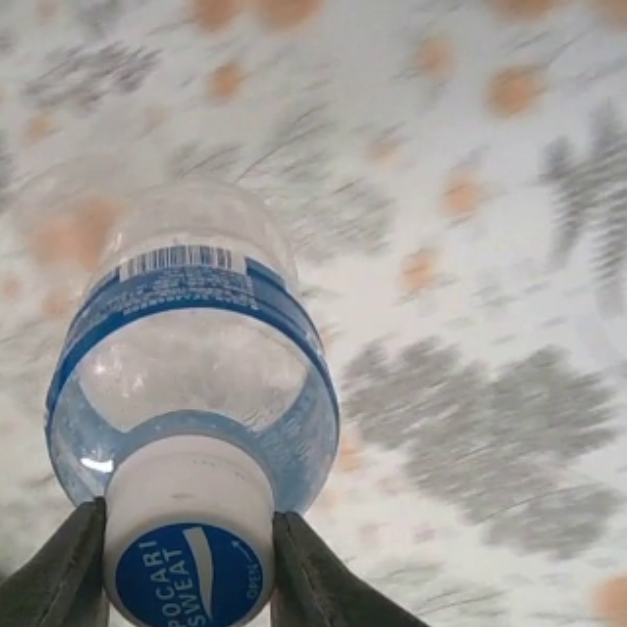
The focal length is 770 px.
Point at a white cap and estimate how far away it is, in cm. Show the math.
Pixel: (189, 531)
Edge pixels: (106, 536), (271, 536)
Apparent size = 271 − 106 = 165 px
Physical size ≈ 2.7 cm
Depth = focal length × physical size / apparent size = 770 × 2.7 / 165 = 12.6 cm
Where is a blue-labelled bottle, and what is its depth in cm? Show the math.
Pixel: (192, 410)
Edge pixels: (64, 351), (328, 470)
Apparent size = √((328 − 64)² + (470 − 351)²) = 290 px
Physical size ≈ 6.0 cm
Depth = focal length × physical size / apparent size = 770 × 6.0 / 290 = 15.9 cm
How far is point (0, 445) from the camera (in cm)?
55.3
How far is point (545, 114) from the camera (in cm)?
29.3
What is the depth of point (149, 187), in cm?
41.7
